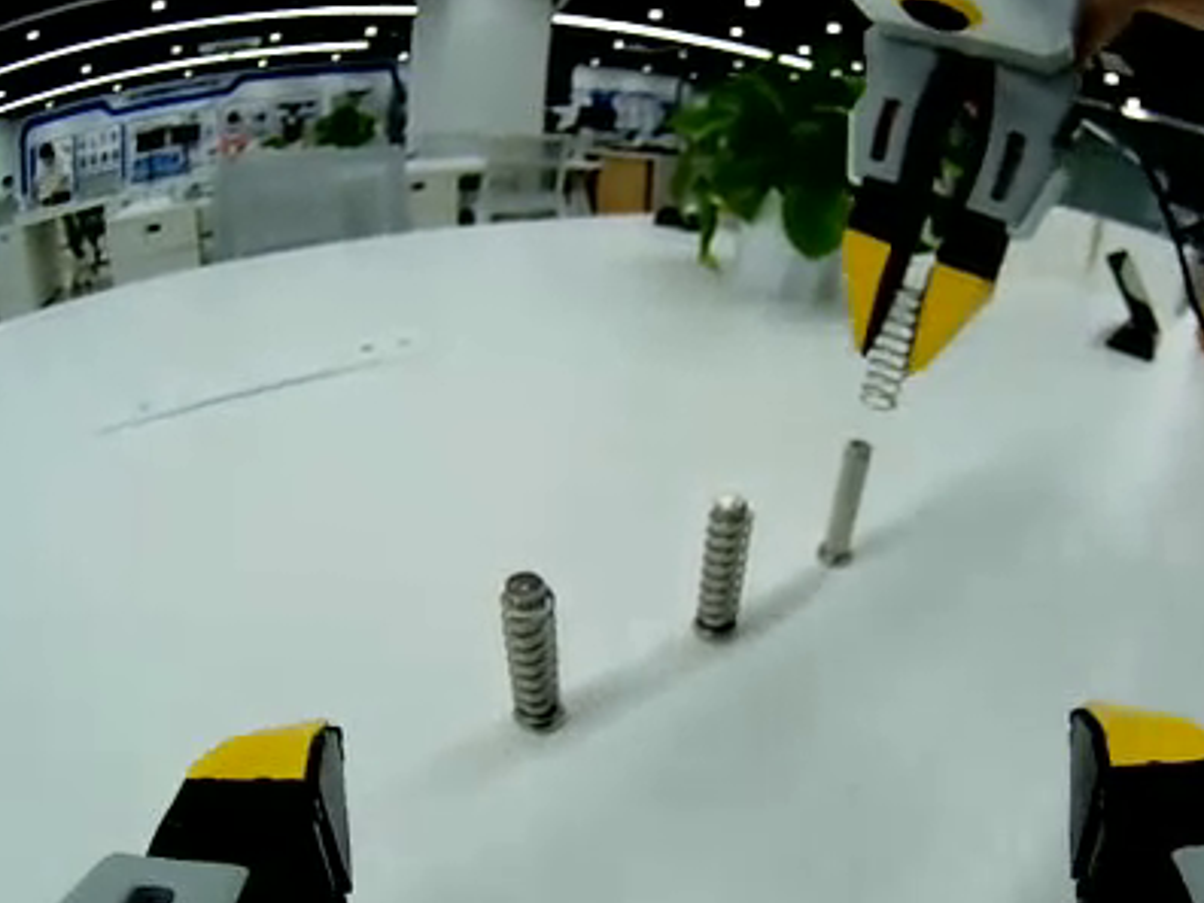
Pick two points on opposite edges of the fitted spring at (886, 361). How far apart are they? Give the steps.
Real size ≈ 5.1 cm
Opposite edges: (877, 409), (902, 287)
Size in pixels = √((902 − 877)² + (409 − 287)²) = 125 px
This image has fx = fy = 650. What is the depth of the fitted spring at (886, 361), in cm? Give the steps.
Distance = focal length × real size ÷ size in pixels = 650 × 5.1 ÷ 125 = 26.5 cm
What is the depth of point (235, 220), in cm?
101.5
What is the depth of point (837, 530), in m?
0.287
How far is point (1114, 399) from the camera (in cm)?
54.9
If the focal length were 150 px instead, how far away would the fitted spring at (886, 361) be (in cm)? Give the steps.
Distance = focal length × real size ÷ size in pixels = 150 × 5.1 ÷ 125 = 6.1 cm
